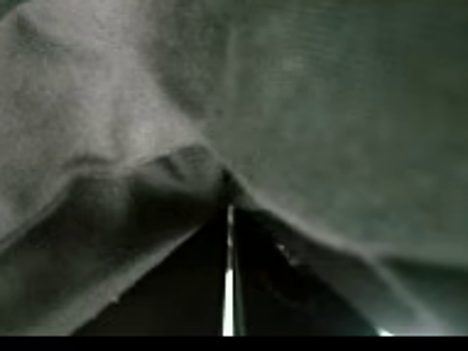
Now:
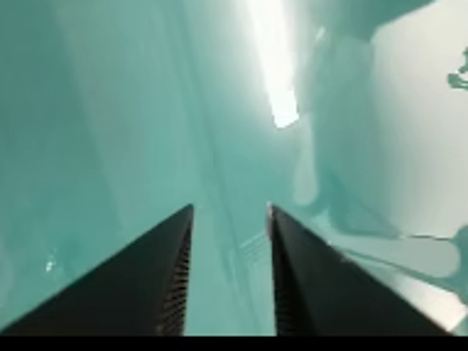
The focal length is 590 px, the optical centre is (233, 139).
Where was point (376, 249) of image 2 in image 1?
out of view
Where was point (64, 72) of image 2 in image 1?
out of view
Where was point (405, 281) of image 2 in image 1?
out of view
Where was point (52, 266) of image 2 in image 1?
out of view
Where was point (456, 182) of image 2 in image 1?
out of view
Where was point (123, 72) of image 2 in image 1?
out of view
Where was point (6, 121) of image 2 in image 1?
out of view
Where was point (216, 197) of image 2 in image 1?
out of view
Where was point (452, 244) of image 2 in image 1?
out of view
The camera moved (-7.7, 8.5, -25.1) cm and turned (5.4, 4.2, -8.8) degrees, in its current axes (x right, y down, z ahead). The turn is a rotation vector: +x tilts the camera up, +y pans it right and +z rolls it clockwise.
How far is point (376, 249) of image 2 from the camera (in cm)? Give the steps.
Same point in image 1: out of view, so can't triangulate
Depth ≈ 54.9 cm
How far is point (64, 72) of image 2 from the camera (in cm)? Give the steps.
Same point in image 1: out of view, so can't triangulate
Depth ≈ 34.4 cm
